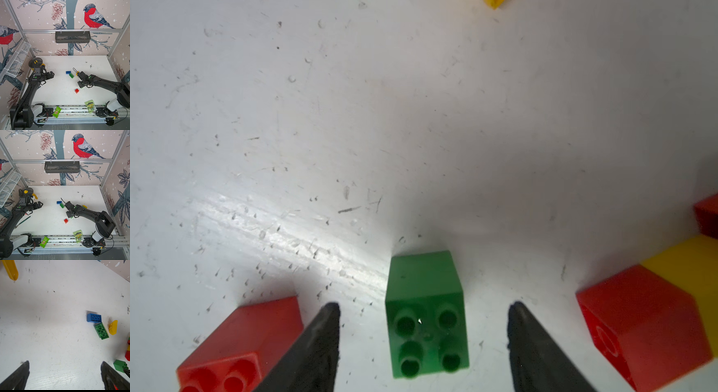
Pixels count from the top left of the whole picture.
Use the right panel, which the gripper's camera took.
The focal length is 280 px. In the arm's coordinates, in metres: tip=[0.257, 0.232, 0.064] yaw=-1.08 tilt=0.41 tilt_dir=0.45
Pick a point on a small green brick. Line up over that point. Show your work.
Small green brick: pixel (424, 287)
Spot straight below the gripper: (425, 292)
Gap right in the picture ≈ 0.000 m
Gap up in the picture ≈ -0.001 m
Picture right, in the arm's axes = (cos(yaw), sin(yaw)) = (cos(-1.08), sin(-1.08)) = (0.471, -0.882)
Picture up, in the arm's axes = (-sin(yaw), cos(yaw)) = (0.882, 0.471)
Move = gap right × picture right + gap up × picture up = 0.000 × (0.471, -0.882) + (-0.001) × (0.882, 0.471) = (-0.001, 0.000) m
New position = tip + move = (0.257, 0.232) + (-0.001, 0.000) = (0.256, 0.232) m
Distance to move = √((-0.001)² + 0.000²) = 0.001 m
Lined up before the move (within 0.02 m)? 0.001 < 0.02, so yes
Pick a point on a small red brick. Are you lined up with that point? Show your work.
Small red brick: pixel (246, 342)
Spot straight below the gripper: (425, 292)
Gap right in the picture ≈ -0.075 m
Gap up in the picture ≈ -0.022 m
Picture right, in the arm's axes = (cos(yaw), sin(yaw)) = (cos(-1.08), sin(-1.08)) = (0.471, -0.882)
Picture up, in the arm's axes = (-sin(yaw), cos(yaw)) = (0.882, 0.471)
Move = gap right × picture right + gap up × picture up = -0.075 × (0.471, -0.882) + (-0.022) × (0.882, 0.471) = (-0.055, 0.056) m
New position = tip + move = (0.257, 0.232) + (-0.055, 0.056) = (0.202, 0.288) m
Distance to move = √((-0.055)² + 0.056²) = 0.078 m
Lined up (within 0.02 m)? 0.078 ≥ 0.02, so no
